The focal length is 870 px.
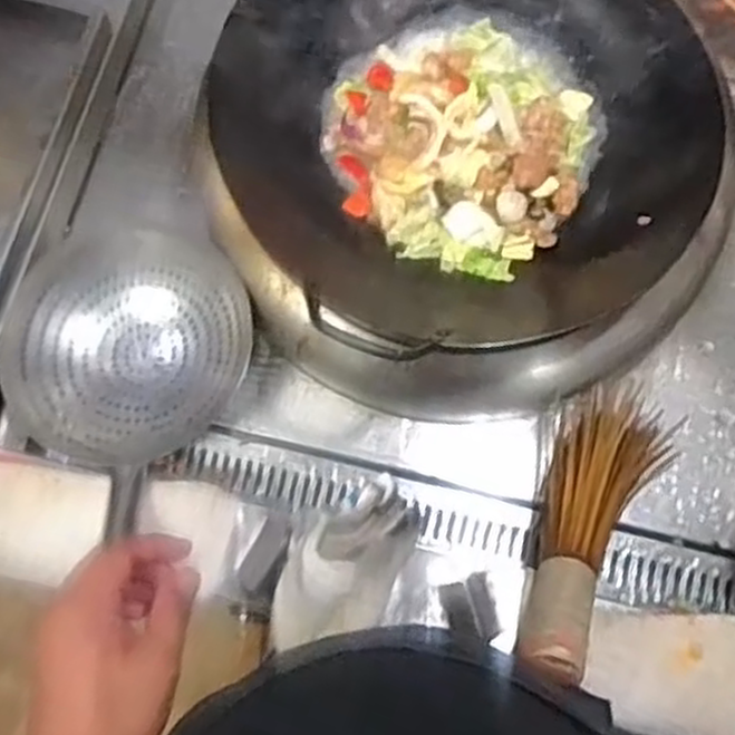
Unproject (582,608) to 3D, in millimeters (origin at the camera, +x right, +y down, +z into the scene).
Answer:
(169, 187, 713)

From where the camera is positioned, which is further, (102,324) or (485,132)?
(102,324)

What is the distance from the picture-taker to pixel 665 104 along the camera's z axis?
76.6 centimetres

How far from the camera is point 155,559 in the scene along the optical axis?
567 mm

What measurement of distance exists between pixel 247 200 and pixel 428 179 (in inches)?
6.82

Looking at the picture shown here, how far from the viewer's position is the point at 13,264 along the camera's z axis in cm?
86.1

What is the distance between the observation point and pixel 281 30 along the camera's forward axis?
30.01 inches

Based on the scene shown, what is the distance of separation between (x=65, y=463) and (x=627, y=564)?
54.7 centimetres

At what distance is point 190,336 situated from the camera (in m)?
0.88

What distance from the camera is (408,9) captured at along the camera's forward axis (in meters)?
0.84

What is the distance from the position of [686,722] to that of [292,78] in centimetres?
63.0

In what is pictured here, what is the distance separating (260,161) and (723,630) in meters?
0.56

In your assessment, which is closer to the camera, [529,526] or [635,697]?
[635,697]

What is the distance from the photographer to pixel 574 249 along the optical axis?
2.576 feet

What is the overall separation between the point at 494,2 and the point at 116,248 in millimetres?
458

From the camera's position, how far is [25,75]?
0.89 metres

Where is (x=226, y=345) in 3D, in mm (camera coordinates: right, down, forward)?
(-138, -23, 860)

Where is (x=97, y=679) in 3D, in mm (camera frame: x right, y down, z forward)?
(-151, 173, 512)

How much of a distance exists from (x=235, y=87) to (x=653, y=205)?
37.8 cm

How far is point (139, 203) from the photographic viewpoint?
3.158 feet
